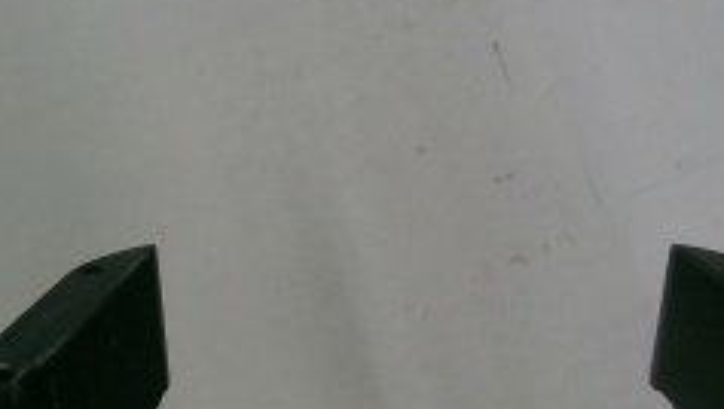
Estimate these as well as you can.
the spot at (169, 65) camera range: 0.213 m
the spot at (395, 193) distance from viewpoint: 0.216 m
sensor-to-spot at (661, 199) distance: 0.227 m
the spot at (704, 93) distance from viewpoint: 0.233 m
